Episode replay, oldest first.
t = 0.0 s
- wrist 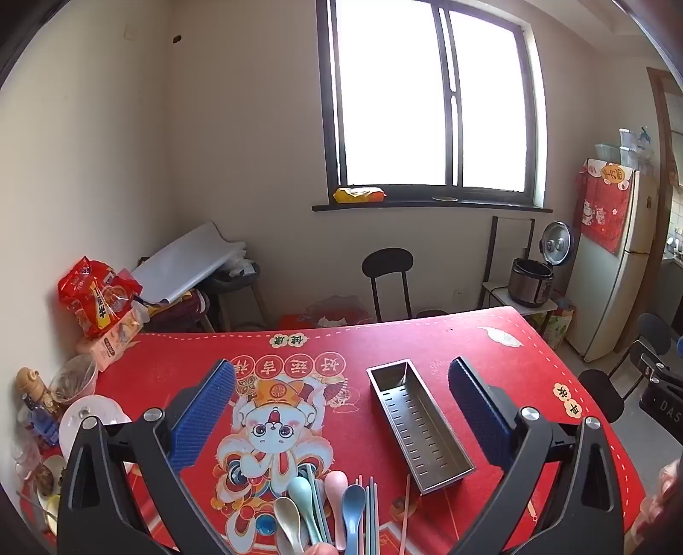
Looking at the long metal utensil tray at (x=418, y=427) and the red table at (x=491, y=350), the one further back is the red table.
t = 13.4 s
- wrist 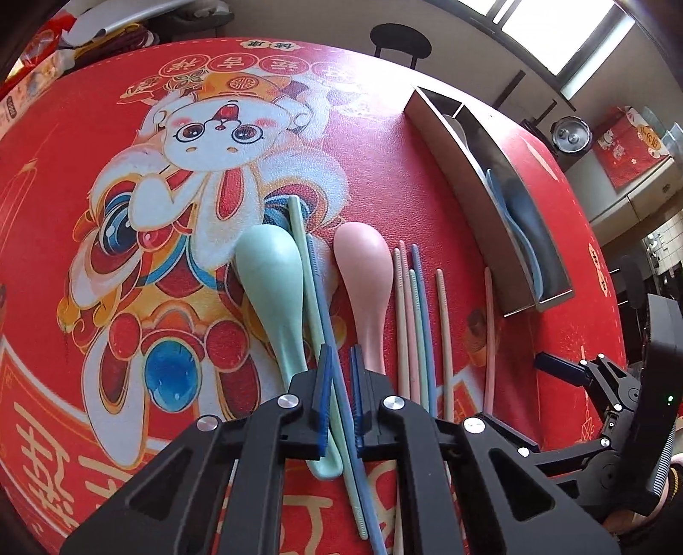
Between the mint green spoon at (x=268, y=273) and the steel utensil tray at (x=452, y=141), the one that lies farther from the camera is the steel utensil tray.
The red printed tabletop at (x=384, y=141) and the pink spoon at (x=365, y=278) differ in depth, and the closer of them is the pink spoon.
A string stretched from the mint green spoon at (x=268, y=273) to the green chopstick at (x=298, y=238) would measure 3.7 centimetres.
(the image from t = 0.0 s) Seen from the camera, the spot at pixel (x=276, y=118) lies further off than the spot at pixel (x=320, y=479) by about 71.5 centimetres.
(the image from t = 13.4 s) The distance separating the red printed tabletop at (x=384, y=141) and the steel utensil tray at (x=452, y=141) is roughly 6.8 centimetres.
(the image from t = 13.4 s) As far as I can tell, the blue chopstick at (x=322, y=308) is 14.6 centimetres from the camera.
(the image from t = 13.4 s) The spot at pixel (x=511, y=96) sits 92.4 centimetres from the camera.
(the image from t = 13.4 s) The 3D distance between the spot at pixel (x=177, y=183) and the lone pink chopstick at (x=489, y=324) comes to 25.7 centimetres.
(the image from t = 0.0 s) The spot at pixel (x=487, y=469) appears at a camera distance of 31.0 centimetres.
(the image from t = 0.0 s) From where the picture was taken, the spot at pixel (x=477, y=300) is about 159.2 centimetres away.
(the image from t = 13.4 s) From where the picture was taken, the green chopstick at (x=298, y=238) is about 15.8 centimetres away.
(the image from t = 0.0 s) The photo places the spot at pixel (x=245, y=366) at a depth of 59.0 centimetres.
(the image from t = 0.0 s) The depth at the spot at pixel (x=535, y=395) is 42.2 centimetres.
